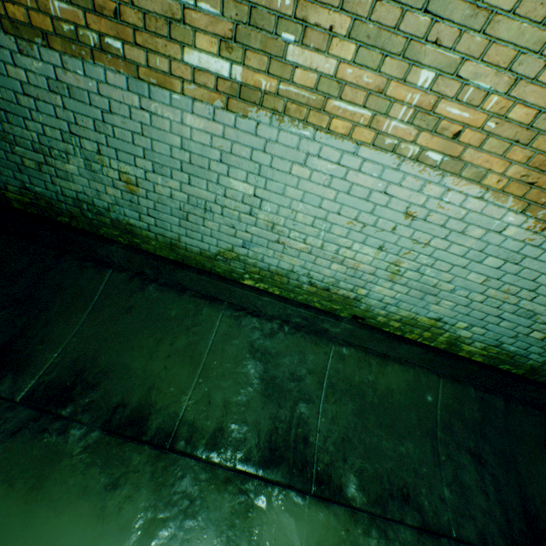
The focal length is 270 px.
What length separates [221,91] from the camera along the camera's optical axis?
1801mm

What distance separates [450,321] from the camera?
2.71 metres

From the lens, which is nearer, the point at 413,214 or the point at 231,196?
the point at 413,214

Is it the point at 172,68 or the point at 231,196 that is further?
the point at 231,196

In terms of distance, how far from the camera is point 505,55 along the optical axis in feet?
4.61

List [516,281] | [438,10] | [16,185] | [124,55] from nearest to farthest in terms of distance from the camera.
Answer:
[438,10] → [124,55] → [516,281] → [16,185]

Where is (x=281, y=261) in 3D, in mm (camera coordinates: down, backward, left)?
(-112, -2646, -79)

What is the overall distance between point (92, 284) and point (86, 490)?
5.80 feet

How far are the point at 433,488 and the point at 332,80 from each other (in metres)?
3.43

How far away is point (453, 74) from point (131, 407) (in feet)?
10.7

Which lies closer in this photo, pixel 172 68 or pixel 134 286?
pixel 172 68

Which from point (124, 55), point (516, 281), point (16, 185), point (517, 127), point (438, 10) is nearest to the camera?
point (438, 10)

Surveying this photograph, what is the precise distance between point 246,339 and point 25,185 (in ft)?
8.67

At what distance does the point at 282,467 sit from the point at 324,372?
3.07ft

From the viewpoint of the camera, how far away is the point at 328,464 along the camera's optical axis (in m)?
2.43

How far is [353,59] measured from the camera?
1.55 metres

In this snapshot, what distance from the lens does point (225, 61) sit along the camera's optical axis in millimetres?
1685

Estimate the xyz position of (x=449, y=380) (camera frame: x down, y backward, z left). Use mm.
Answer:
(1183, -3018, -1947)

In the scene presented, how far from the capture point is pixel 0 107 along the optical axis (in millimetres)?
2191

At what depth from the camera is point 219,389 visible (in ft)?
8.56

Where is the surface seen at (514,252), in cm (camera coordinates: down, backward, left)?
(-16, -213, -189)

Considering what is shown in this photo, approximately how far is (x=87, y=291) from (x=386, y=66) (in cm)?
316

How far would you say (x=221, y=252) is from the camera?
272cm
